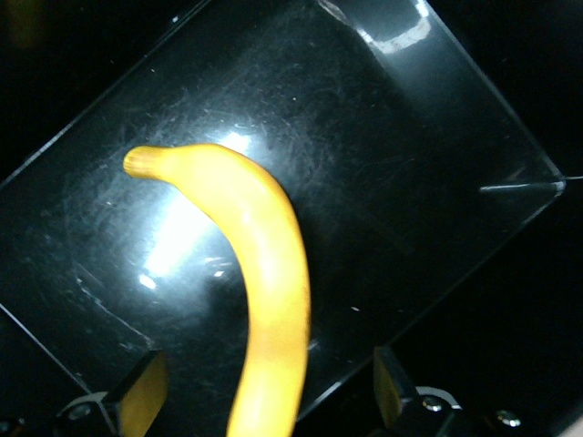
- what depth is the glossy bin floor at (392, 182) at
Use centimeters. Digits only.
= 21
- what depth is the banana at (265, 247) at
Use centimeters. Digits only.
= 17
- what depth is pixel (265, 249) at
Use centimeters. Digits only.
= 17
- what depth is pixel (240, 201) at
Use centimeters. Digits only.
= 17
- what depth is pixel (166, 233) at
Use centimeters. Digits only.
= 21
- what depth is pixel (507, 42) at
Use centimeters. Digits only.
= 18
